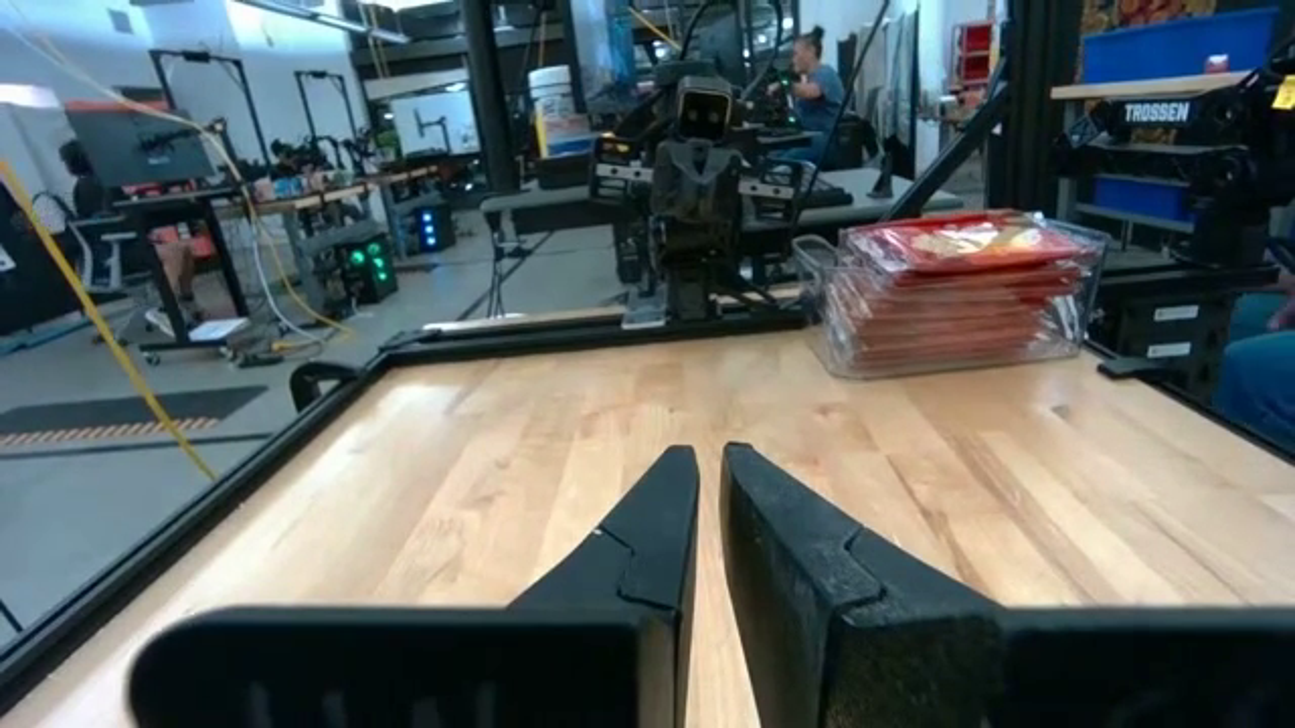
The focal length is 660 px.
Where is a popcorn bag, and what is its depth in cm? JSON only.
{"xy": [952, 292], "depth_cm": 55.2}
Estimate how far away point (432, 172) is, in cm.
534.5
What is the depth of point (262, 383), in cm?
353.5
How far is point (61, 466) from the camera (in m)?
2.827
